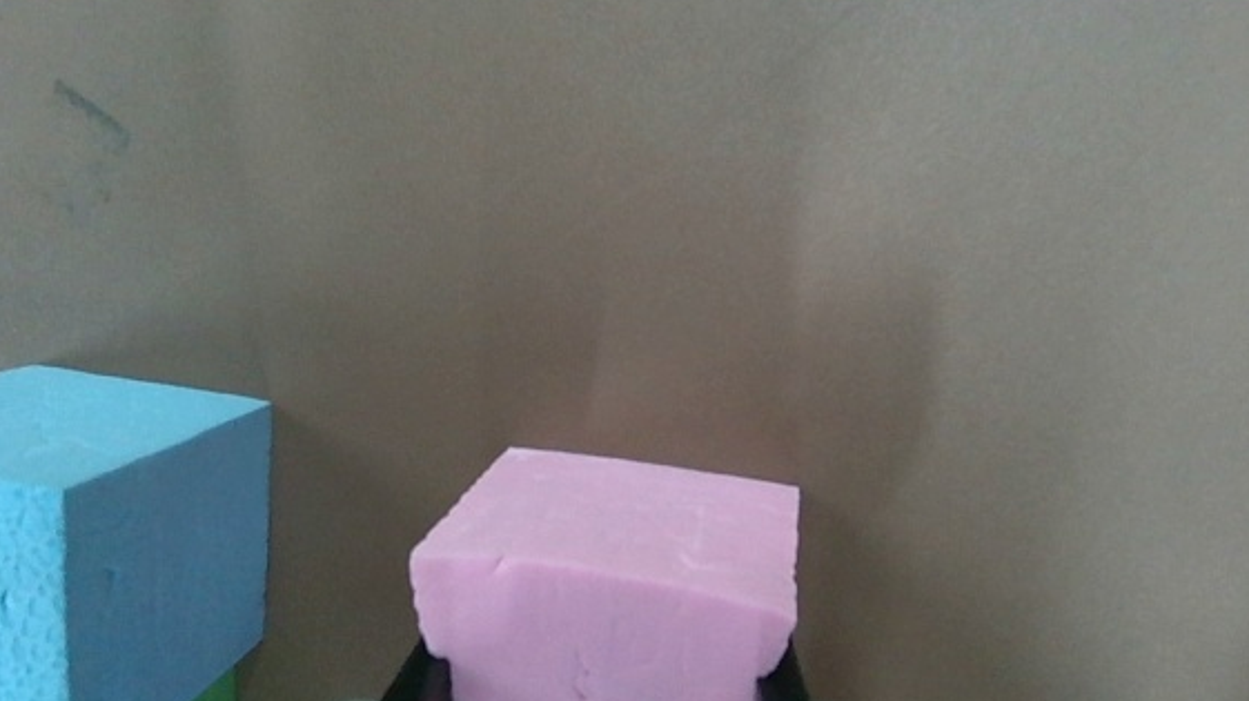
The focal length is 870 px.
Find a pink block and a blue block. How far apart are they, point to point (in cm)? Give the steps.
Pink block: at (602, 597), depth ≈ 13.4 cm
Blue block: at (103, 497), depth ≈ 14.4 cm
Offset in the image plane ≈ 8.6 cm
Depth offset = 14.4 - 13.4 = 1.0 cm
Straight-line distance = √(offset in the image plane² + depth offset²) = √(8.6² + 1.0²) = 8.7 cm
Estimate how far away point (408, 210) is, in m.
0.182
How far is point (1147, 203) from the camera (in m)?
0.166
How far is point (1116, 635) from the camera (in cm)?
18.3
